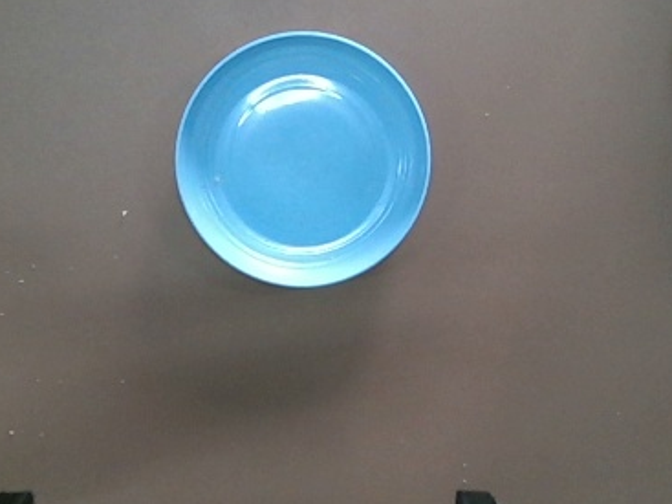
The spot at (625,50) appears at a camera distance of 0.584 m.
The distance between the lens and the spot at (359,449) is 0.627 m.
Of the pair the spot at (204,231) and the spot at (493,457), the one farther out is the spot at (493,457).
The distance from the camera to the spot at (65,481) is 0.606 m.
